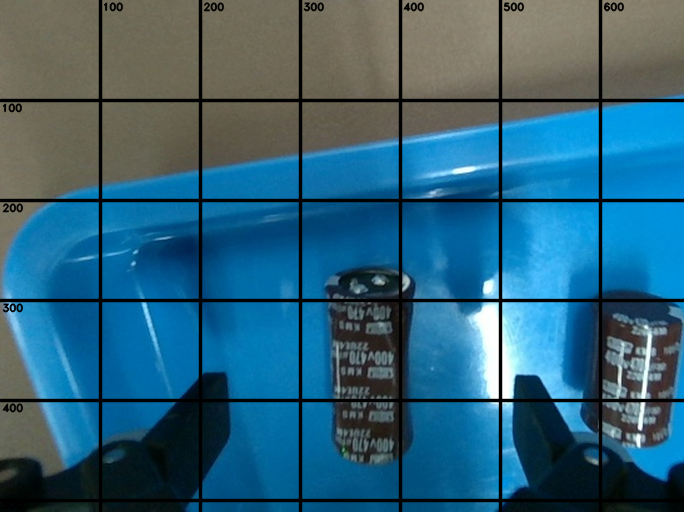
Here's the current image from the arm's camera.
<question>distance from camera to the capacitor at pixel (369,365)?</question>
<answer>roughly 6.0 inches</answer>
